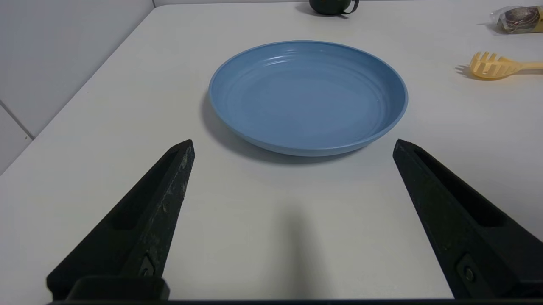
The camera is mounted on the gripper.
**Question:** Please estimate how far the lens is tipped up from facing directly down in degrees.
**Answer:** 45

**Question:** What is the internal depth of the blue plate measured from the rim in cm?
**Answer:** 2.1

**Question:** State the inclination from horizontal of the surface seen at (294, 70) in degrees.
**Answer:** 5

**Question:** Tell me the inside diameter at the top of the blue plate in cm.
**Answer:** 18.8

